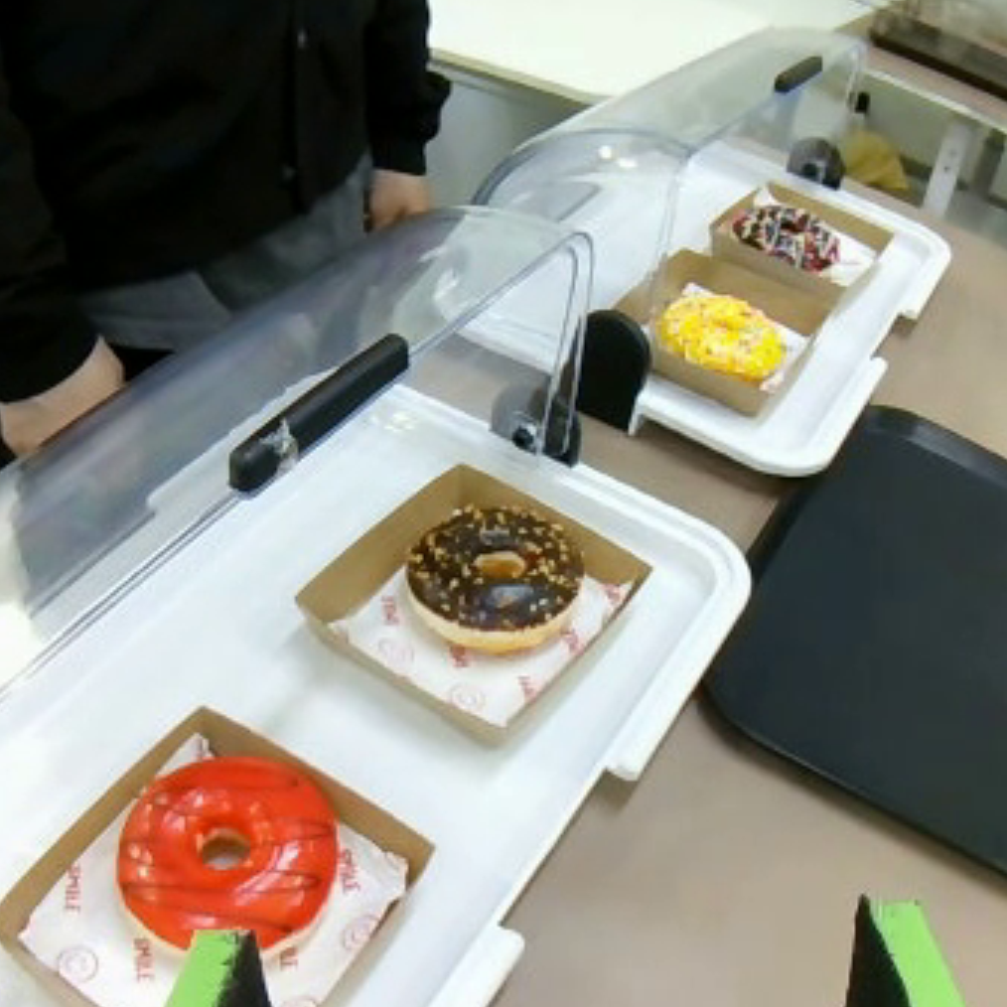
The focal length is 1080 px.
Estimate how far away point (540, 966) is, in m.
0.45
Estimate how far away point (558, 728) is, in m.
0.53
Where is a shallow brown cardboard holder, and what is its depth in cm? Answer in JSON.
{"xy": [373, 820], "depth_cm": 45.8}
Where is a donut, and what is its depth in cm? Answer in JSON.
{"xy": [227, 847], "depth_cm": 43.7}
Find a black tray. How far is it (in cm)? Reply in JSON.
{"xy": [942, 639], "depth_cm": 60.9}
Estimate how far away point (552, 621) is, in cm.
54.2
